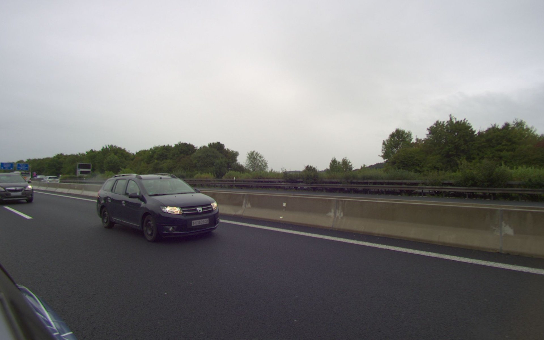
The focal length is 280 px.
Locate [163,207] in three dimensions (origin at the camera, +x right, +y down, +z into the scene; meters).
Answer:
(-2.63, 0.93, 7.13)

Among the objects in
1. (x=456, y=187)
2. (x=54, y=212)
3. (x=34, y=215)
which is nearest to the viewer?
(x=34, y=215)

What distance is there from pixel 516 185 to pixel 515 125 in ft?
120

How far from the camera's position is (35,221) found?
947 cm

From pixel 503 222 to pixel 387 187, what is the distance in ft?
55.8

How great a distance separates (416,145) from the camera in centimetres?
4931

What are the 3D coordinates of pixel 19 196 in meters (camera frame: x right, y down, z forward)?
(-14.19, 1.54, 16.19)

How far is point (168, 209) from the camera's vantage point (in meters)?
7.12

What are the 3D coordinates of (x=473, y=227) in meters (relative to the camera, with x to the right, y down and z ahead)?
(4.12, 1.13, 5.67)

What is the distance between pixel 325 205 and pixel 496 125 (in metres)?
44.5

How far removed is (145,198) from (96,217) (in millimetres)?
2657

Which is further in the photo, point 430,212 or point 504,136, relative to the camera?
point 504,136

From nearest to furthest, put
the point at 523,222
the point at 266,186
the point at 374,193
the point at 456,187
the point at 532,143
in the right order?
the point at 523,222 → the point at 456,187 → the point at 374,193 → the point at 266,186 → the point at 532,143

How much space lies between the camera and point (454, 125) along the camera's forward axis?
41229mm

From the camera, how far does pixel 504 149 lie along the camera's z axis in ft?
124

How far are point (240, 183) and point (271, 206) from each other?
2463 centimetres

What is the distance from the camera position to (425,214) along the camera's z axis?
246 inches

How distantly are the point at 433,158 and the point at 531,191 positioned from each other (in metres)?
26.9

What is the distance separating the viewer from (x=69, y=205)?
14.8 metres

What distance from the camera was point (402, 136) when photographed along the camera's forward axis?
53284 millimetres

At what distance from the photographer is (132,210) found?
271 inches

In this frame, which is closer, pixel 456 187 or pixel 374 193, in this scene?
pixel 456 187

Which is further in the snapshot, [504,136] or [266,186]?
[504,136]
